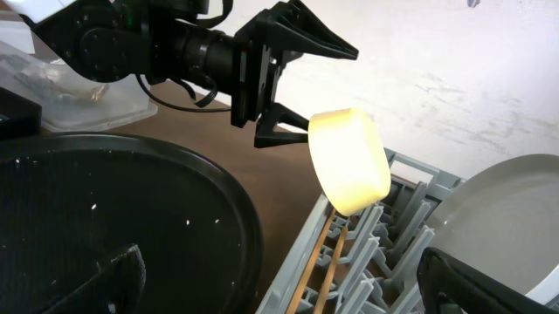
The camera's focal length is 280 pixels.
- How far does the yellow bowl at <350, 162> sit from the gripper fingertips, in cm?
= 15.2
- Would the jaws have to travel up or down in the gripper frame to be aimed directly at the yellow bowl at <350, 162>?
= down
